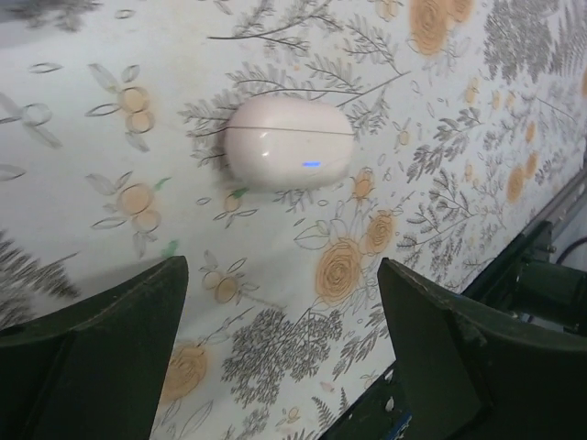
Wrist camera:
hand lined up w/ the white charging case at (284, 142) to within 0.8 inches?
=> no
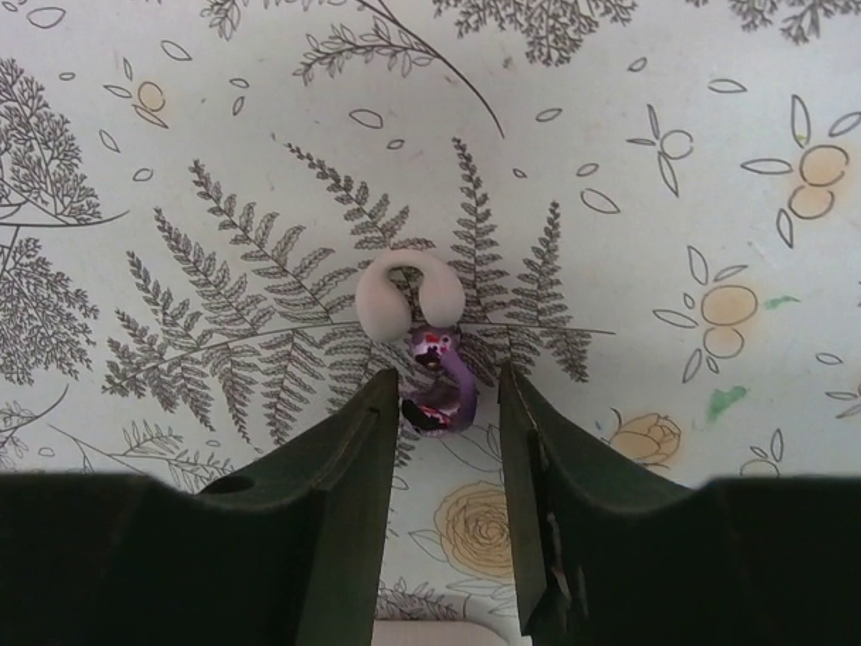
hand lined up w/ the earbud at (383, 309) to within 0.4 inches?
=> no
